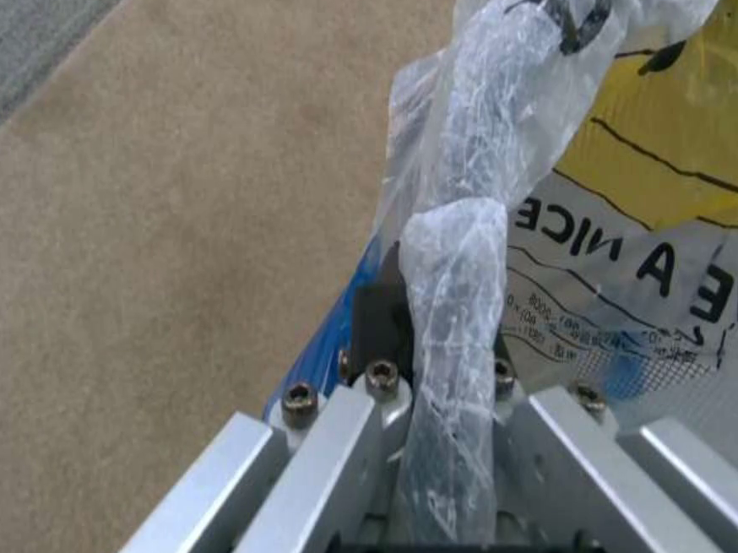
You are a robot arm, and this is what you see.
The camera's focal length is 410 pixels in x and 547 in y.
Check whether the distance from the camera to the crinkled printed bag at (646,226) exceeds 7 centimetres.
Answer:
yes
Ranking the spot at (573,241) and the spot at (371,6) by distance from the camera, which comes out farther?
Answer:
the spot at (371,6)
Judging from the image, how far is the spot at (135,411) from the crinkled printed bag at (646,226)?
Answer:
roughly 39.7 centimetres
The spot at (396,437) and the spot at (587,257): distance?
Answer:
roughly 14.6 centimetres
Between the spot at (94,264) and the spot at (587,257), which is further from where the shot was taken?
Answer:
the spot at (94,264)
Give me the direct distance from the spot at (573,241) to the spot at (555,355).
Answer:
roughly 7.0 centimetres
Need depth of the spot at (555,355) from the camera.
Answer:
roughly 24.3 centimetres
